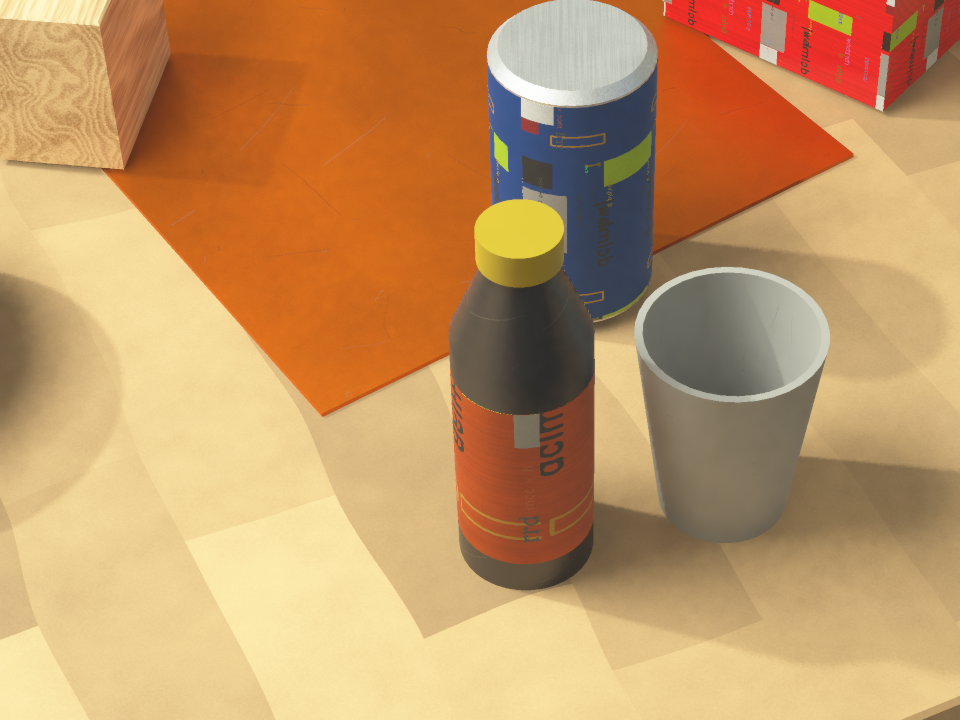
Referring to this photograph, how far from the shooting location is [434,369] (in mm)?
1000

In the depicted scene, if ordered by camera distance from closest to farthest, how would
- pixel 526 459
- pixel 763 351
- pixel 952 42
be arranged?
pixel 526 459, pixel 763 351, pixel 952 42

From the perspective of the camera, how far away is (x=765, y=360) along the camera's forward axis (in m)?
0.927

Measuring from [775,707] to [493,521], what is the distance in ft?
0.396

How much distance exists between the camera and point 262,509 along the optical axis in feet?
3.112

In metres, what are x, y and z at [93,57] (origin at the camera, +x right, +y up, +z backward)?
(-0.165, 0.129, -1.048)

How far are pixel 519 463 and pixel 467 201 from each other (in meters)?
0.230

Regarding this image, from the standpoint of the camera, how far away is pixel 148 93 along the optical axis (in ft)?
3.671

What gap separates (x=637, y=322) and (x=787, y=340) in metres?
0.062

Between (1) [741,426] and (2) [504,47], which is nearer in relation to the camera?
(1) [741,426]

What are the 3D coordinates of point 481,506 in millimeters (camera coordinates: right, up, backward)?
(1, -53, -891)

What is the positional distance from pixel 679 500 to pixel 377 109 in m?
0.286

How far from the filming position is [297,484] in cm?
95.7

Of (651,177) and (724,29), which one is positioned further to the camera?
(724,29)

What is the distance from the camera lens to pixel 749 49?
3.730ft

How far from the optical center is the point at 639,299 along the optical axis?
1.026m

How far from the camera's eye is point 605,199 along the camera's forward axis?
3.161 ft
